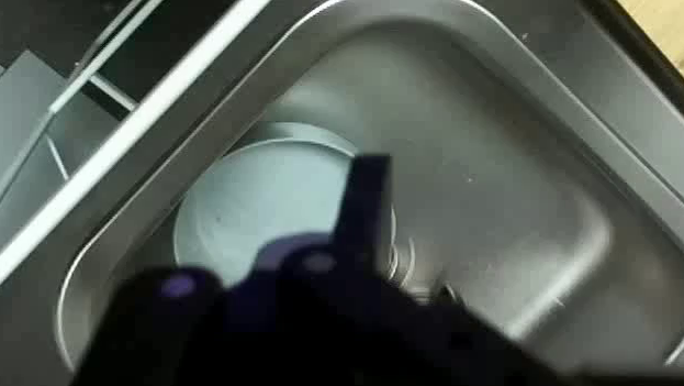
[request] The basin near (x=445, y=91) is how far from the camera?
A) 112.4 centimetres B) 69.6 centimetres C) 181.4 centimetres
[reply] B
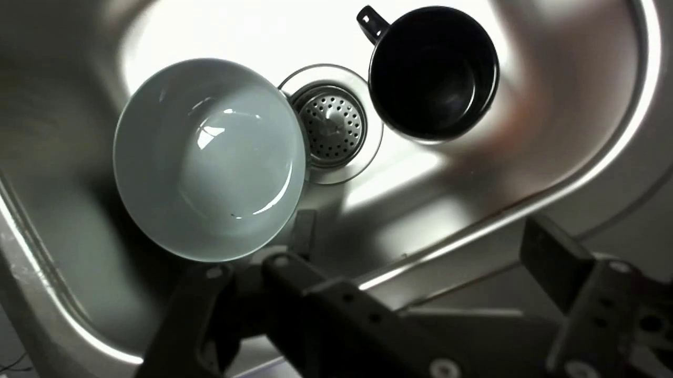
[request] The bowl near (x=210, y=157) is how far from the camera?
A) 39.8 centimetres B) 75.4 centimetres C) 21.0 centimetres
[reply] A
